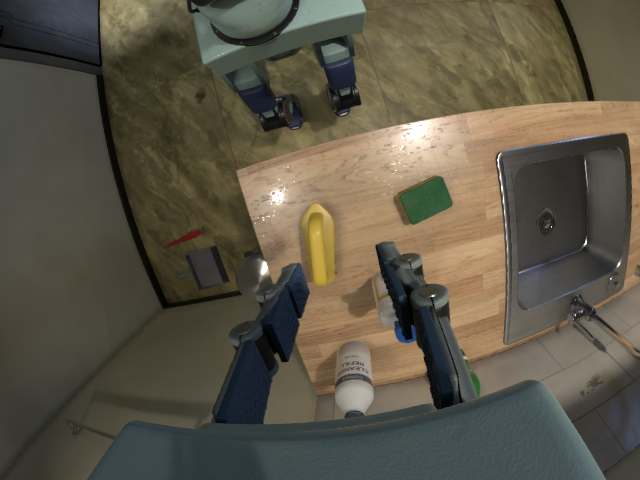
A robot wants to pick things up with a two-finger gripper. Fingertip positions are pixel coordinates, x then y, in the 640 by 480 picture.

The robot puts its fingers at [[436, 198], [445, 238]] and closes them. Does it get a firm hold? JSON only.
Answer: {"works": false, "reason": "finger_hits_object"}

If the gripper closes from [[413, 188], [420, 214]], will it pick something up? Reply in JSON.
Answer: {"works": false, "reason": "too_narrow"}

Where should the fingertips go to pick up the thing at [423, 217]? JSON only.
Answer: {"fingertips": [[414, 178], [431, 217]]}

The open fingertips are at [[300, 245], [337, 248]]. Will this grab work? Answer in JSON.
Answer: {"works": true}

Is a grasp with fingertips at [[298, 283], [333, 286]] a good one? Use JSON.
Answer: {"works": false, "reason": "slips"}

